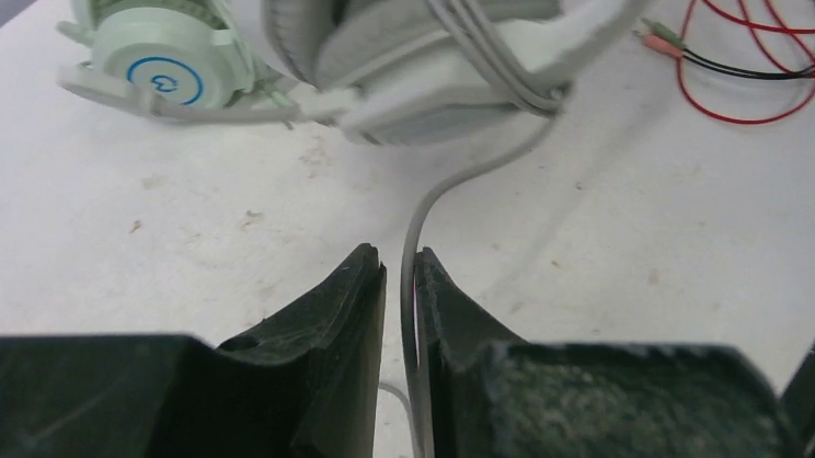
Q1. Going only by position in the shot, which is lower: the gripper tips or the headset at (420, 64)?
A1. the gripper tips

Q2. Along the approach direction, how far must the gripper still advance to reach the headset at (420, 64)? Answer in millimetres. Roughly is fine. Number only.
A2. 79

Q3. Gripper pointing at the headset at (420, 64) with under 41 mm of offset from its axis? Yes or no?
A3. yes

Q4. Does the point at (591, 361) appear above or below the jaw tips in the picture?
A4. below

